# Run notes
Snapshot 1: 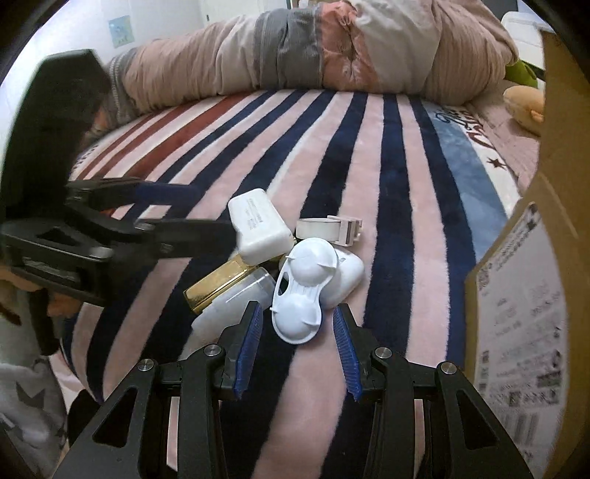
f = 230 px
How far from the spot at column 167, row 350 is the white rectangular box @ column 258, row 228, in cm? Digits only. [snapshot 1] 10.6
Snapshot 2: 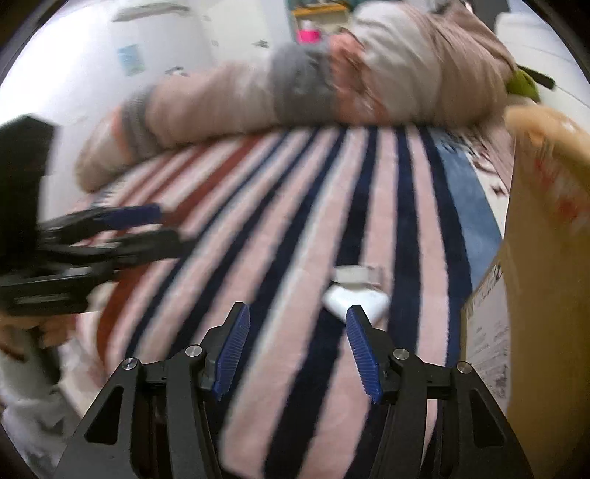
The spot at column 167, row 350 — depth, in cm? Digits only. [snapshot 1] 12.9
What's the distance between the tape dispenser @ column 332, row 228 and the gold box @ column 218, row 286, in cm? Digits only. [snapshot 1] 8.4
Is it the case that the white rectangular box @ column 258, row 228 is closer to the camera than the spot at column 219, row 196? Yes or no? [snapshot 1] Yes
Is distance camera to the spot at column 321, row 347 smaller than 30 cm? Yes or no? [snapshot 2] Yes
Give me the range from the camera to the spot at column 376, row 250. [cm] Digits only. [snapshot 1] 16.3
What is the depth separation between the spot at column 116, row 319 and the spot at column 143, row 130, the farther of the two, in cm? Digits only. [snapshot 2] 31.6
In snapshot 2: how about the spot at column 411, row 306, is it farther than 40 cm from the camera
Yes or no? No
